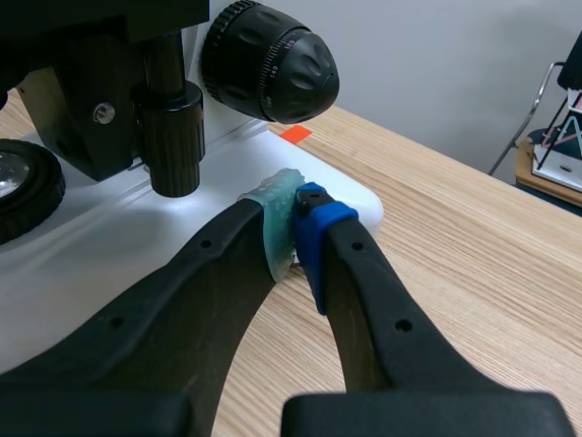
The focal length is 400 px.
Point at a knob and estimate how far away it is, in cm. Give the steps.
Location: (269, 62)
Edges: (205, 37), (336, 96)
Size in pixels = sqrt((336 - 205)^2 + (96 - 37)^2) = 144 px
True size: about 7.0 cm
Distance = focal length * true size / size in pixels = 400 * 7.0 / 144 = 19.4 cm
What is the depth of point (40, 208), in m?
0.170
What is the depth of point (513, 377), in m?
0.230
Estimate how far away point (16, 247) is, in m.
0.163
